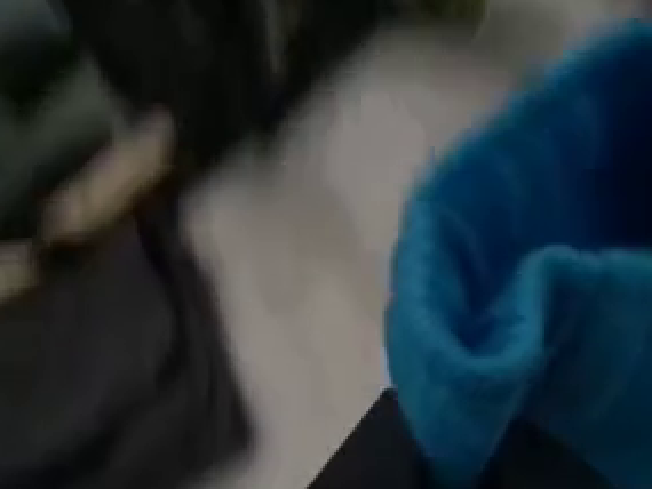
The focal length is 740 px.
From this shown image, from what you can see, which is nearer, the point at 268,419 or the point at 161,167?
the point at 268,419

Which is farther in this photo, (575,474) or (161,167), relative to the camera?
(161,167)

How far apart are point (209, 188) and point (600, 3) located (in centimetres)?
36.3

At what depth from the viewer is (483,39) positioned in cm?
58.2

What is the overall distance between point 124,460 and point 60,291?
0.732 feet

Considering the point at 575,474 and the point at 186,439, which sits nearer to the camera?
the point at 575,474

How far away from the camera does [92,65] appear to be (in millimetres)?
605

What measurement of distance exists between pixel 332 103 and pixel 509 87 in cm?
17.5

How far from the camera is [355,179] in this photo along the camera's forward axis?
0.570 m

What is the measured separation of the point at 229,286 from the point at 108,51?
0.210 m

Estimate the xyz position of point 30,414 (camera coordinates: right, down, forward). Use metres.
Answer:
(-0.206, 0.120, 0.523)

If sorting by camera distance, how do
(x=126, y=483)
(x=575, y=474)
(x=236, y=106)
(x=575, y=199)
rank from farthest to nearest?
(x=236, y=106) > (x=126, y=483) > (x=575, y=199) > (x=575, y=474)

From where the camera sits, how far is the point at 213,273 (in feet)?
1.981

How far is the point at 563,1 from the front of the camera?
0.553 meters

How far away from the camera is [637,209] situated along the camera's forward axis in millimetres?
119

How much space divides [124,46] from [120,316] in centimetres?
21.6

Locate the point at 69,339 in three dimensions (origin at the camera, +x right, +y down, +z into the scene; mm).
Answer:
(-195, 73, 572)

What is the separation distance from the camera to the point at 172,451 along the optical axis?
1.489 ft

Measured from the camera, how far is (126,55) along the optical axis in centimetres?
60.9

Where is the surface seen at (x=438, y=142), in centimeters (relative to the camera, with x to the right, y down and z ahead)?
(8.2, -7.3, 53.9)

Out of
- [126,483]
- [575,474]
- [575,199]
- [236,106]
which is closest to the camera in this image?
[575,474]

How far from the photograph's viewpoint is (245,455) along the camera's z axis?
464 mm

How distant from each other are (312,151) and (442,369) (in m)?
0.557
